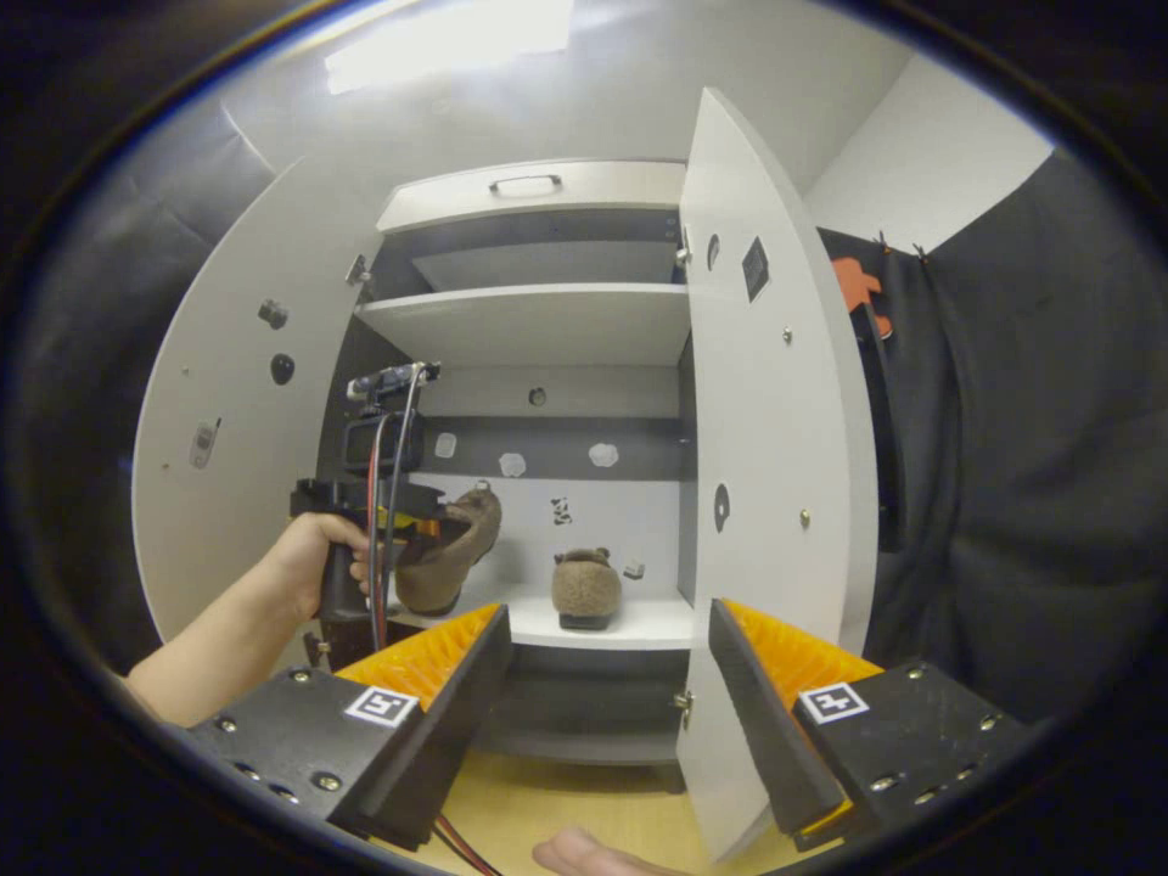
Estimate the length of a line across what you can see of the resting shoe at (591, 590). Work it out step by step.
True span ≈ 7.6 cm
Edges: (551, 590), (621, 590)
Span in the image = 621 − 551 = 70 px
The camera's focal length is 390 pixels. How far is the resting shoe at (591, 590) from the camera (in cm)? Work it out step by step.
Distance from the camera = focal length × true span ÷ span in the image = 390 × 7.6 ÷ 70 = 42.3 cm
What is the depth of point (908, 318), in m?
0.77
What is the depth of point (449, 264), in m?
0.59
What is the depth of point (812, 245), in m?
0.14
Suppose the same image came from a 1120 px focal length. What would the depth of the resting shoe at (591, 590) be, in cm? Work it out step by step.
Distance from the camera = focal length × true span ÷ span in the image = 1120 × 7.6 ÷ 70 = 121.6 cm
